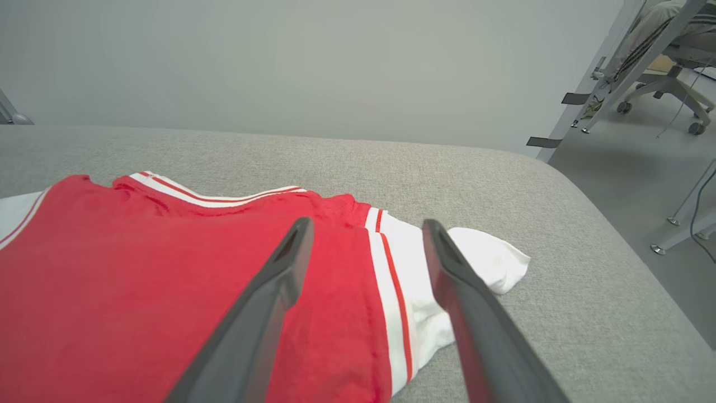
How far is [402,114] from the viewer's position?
20.70 inches

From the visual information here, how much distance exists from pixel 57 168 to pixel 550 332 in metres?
0.461

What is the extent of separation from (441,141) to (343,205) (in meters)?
0.395

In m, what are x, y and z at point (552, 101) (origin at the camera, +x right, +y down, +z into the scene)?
(0.357, -0.180, 0.490)

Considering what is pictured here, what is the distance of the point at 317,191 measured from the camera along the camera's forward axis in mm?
266

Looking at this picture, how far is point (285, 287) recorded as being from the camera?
0.081 meters

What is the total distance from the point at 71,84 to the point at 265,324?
0.769m

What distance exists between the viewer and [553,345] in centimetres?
17.8

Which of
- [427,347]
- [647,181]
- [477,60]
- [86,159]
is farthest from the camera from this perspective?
[647,181]

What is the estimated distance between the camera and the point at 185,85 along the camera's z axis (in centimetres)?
51.5

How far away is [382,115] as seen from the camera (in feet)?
1.738

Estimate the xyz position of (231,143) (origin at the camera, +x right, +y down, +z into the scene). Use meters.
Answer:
(-0.154, -0.070, 0.337)

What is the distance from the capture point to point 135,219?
21.1cm

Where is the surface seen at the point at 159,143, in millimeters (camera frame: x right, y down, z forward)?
(-232, -66, 317)

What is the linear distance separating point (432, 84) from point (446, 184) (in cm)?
26.9

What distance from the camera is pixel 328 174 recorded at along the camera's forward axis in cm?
29.1

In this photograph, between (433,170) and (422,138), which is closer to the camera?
(433,170)

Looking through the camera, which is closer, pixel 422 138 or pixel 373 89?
pixel 373 89

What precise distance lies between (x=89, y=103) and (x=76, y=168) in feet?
1.433

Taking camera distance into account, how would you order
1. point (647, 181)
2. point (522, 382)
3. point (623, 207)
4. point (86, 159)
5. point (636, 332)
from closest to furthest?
1. point (522, 382)
2. point (636, 332)
3. point (86, 159)
4. point (623, 207)
5. point (647, 181)

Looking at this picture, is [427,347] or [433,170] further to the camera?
[433,170]

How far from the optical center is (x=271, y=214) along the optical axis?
0.715 ft

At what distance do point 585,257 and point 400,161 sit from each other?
202mm
